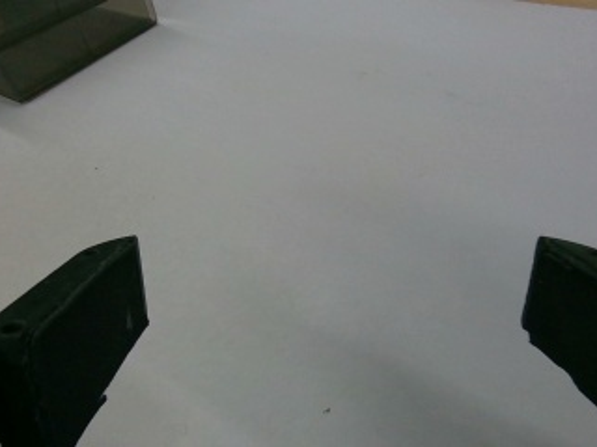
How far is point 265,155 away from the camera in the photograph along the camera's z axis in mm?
217

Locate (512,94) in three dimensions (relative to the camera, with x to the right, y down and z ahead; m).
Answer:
(0.125, -0.076, 0.236)

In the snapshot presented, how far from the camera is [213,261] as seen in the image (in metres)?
0.174

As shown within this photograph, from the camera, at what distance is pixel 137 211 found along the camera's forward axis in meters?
0.198

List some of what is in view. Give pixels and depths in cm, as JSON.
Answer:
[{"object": "box", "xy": [41, 47], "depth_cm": 26.8}]

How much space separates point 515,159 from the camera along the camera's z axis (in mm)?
201

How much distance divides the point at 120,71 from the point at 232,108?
4.19 inches

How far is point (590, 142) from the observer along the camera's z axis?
204 mm

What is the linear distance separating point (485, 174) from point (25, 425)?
196 millimetres

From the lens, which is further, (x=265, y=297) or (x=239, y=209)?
(x=239, y=209)

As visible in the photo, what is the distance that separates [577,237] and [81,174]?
242 mm

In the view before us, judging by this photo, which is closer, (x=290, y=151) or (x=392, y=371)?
(x=392, y=371)

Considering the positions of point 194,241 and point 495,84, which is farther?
point 495,84

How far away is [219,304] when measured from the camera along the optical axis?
16.0cm

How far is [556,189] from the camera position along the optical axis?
0.186 meters

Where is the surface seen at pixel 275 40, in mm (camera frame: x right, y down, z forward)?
(-18, -139, 305)

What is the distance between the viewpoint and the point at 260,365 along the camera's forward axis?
0.467ft

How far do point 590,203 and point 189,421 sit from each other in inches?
7.33
